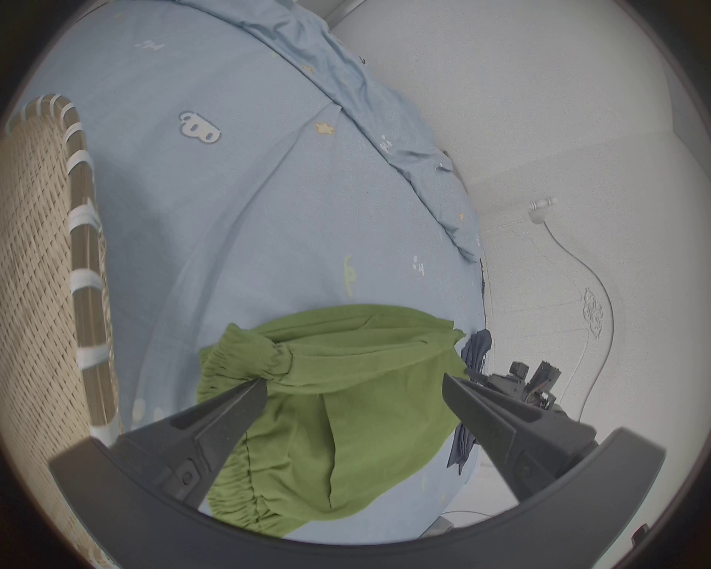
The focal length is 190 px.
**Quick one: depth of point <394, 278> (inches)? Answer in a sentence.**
The distance between the lens and point <394, 278> is 12.1 in.

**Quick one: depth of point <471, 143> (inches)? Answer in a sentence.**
The distance between the lens and point <471, 143> is 41.7 in.

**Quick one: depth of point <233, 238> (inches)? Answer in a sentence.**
The distance between the lens and point <233, 238> is 5.6 in.

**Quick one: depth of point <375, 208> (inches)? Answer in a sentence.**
The distance between the lens and point <375, 208> is 12.2 in.

